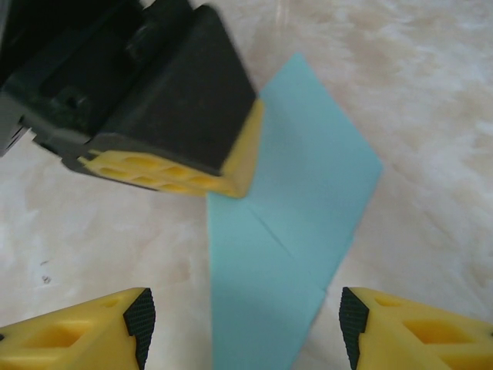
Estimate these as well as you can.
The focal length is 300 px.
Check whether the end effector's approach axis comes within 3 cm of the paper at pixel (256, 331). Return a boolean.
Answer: false
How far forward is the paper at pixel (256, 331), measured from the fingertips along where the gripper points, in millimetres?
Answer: 32 mm
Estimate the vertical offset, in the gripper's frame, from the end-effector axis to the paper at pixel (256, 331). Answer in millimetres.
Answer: down 53 mm
